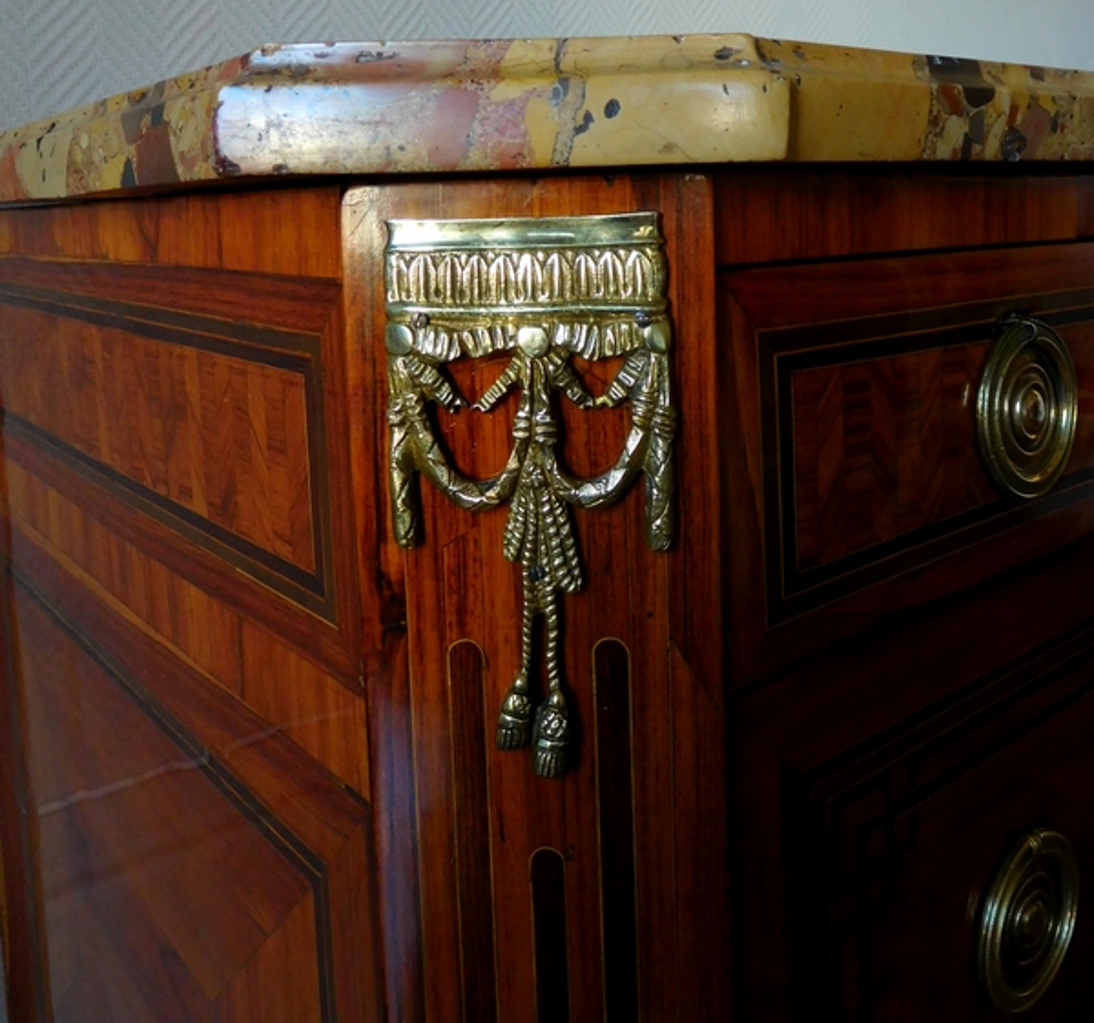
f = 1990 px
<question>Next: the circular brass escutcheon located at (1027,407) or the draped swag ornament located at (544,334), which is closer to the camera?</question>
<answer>The draped swag ornament.</answer>
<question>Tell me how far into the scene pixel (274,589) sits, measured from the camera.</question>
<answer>Approximately 61.2 cm.</answer>
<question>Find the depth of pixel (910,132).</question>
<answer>Approximately 57.3 cm.</answer>
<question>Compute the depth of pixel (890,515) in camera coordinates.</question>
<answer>Approximately 62.4 cm.</answer>
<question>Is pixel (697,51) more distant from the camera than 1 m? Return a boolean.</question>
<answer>False</answer>
